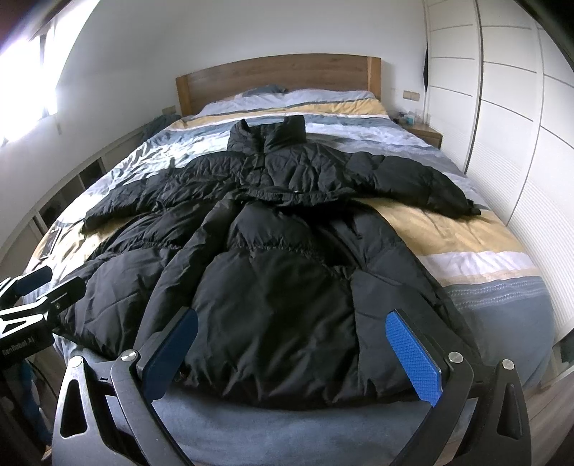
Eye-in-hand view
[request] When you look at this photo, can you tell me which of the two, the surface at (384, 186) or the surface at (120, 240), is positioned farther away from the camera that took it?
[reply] The surface at (384, 186)
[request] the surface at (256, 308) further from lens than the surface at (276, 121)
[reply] No
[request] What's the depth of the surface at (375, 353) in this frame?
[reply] 170 mm
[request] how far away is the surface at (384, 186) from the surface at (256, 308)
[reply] 366 mm
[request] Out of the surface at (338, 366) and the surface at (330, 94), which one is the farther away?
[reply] The surface at (330, 94)
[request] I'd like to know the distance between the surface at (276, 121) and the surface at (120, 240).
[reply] 1096 mm
